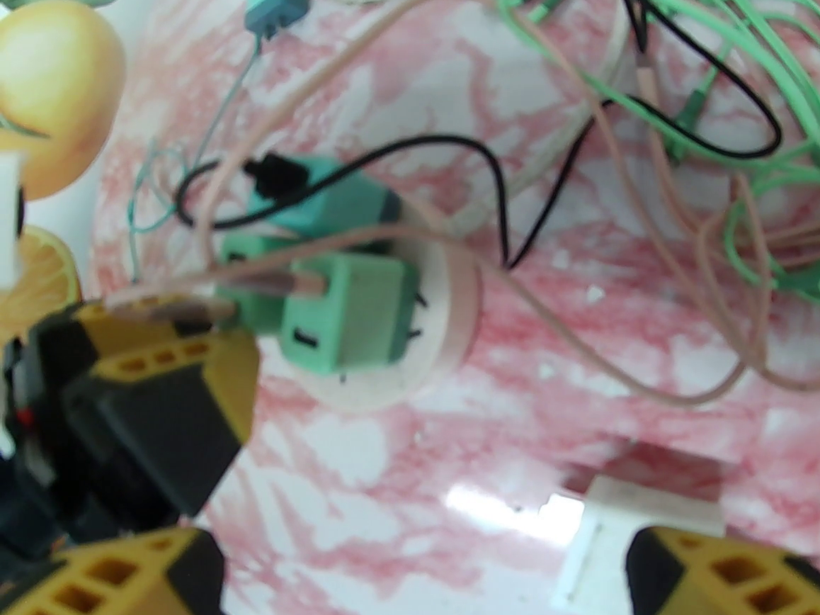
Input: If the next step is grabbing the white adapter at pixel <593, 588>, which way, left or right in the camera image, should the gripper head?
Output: right
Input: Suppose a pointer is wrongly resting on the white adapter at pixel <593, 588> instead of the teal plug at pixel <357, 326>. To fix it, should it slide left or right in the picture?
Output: left
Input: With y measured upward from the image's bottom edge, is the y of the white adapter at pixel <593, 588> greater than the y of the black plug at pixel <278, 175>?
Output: no
